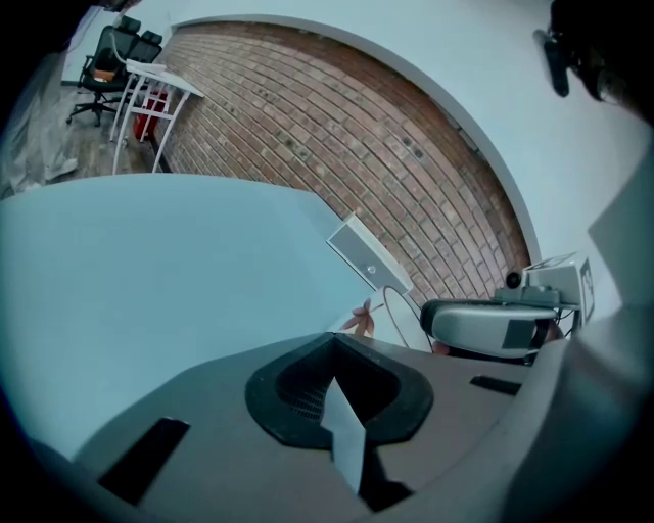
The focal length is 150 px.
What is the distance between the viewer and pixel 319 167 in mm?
606

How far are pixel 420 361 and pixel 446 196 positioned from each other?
713mm

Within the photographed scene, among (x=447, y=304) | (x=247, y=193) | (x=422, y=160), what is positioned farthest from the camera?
(x=422, y=160)

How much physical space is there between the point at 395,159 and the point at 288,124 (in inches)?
20.18

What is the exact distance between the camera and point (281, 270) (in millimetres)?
188

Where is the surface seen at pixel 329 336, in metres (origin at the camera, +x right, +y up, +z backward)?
(0.000, -0.052, -0.100)

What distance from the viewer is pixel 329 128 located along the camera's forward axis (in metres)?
0.54

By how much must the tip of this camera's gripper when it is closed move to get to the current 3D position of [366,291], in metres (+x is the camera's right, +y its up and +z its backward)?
(0.075, -0.016, -0.228)

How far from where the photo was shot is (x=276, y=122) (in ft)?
1.87

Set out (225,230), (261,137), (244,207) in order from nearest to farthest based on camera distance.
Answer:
(225,230), (244,207), (261,137)

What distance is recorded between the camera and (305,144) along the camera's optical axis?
58.5 cm

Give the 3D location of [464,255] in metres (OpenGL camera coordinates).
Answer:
(0.617, 0.024, -0.573)

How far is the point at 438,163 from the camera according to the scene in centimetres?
48.8

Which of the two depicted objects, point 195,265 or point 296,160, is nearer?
point 195,265

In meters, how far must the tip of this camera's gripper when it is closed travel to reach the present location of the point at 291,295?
0.08

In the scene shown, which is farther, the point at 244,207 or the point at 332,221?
the point at 332,221

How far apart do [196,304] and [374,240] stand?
0.40 m

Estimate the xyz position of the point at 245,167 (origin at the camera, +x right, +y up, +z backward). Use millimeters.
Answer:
(-438, 494, -677)

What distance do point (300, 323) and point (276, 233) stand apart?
0.14 metres

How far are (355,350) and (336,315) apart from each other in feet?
0.43

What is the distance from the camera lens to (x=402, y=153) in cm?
51.4

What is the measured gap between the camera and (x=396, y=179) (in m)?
0.55

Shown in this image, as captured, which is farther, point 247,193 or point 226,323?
point 247,193

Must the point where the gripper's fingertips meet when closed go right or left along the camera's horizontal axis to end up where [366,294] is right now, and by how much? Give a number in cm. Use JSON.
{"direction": "right", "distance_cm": 7.2}

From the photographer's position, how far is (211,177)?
18.8cm

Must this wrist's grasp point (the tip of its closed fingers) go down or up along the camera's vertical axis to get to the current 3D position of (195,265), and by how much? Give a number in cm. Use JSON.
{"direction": "up", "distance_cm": 5.0}

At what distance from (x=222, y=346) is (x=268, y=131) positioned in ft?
2.92
